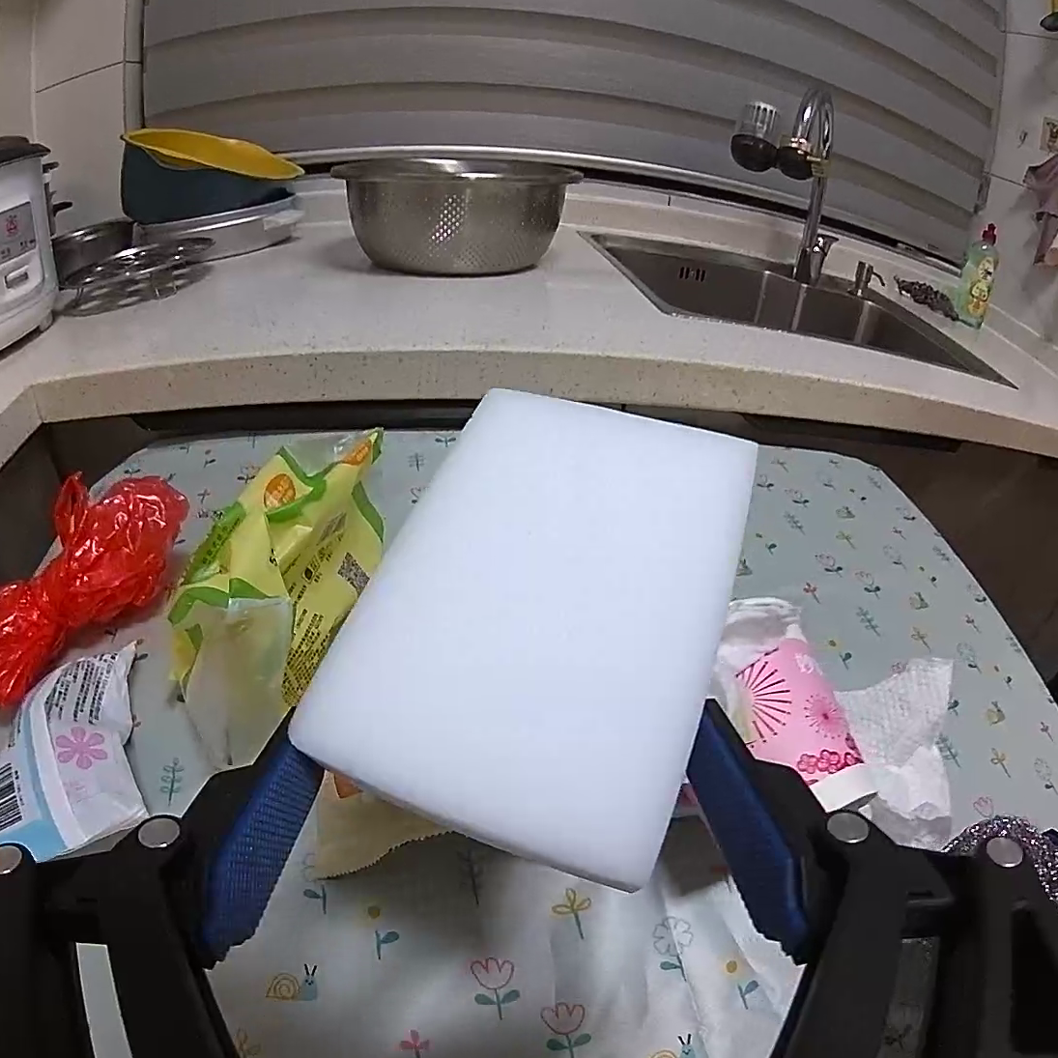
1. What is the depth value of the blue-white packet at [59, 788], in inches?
It's roughly 6.7 in from the lens.
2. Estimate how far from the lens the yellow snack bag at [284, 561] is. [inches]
Somewhere near 8.8 in.
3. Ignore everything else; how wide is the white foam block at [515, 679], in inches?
About 2.5 in.
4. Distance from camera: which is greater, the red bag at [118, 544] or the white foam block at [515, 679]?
I'd go with the red bag.
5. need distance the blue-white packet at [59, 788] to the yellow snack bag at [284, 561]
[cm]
Roughly 13.4 cm in a straight line.
